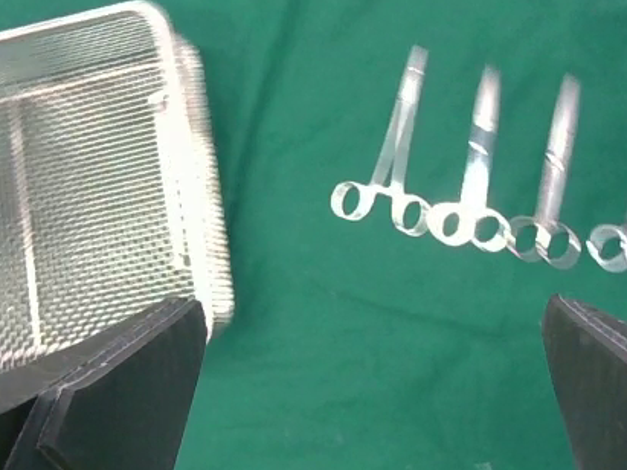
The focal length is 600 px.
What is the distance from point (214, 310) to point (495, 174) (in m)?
0.220

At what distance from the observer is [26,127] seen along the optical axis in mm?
518

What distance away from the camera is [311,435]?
444 millimetres

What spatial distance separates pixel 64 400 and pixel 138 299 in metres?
0.402

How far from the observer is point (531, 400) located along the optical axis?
0.410 metres

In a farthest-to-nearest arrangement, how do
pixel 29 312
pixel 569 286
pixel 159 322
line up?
pixel 29 312 → pixel 569 286 → pixel 159 322

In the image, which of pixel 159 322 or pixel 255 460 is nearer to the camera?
pixel 159 322

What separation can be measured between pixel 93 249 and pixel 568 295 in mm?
364

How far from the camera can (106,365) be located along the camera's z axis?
106 mm

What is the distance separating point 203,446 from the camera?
462 mm

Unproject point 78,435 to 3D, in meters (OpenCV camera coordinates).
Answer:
(-0.036, 0.031, 0.097)

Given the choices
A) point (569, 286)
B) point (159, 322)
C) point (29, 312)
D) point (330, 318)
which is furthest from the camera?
point (29, 312)

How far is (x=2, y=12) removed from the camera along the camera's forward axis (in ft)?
1.743

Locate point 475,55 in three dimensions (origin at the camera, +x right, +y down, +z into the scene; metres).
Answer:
(0.122, -0.135, 0.439)

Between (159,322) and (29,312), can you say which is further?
(29,312)

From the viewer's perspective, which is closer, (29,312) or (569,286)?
(569,286)

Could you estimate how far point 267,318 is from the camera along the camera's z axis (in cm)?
45.9

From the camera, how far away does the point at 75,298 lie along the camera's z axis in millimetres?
494

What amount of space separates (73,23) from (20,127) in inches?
4.49

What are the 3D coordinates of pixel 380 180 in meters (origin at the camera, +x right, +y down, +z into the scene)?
(0.051, -0.041, 0.448)

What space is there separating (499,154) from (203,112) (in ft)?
0.728

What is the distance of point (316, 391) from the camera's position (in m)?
0.447

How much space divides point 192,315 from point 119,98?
38.9cm
